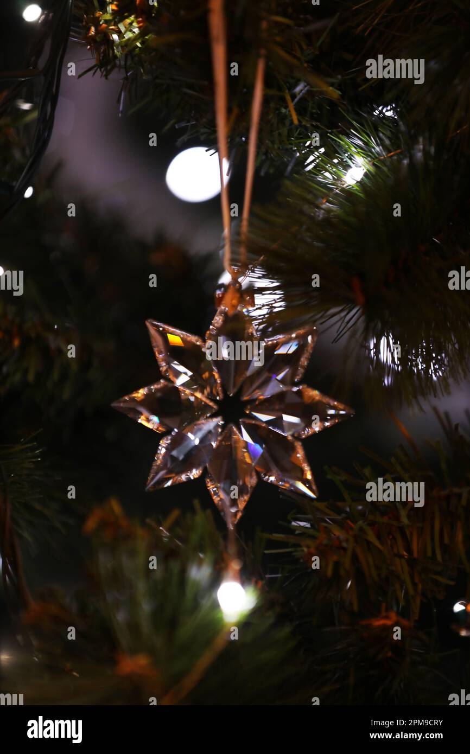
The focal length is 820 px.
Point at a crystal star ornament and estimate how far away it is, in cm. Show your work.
Position in the image: (255, 394)
Opposite edges: (153, 321), (311, 498)
Apparent size = √((311 − 153)² + (498 − 321)²) = 237 px
Actual size ≈ 6.4 cm
Distance from the camera = focal length × actual size / apparent size = 820 × 6.4 / 237 = 22.1 cm
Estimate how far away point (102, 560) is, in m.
0.160
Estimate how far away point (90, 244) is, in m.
0.256
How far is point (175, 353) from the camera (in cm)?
22.4
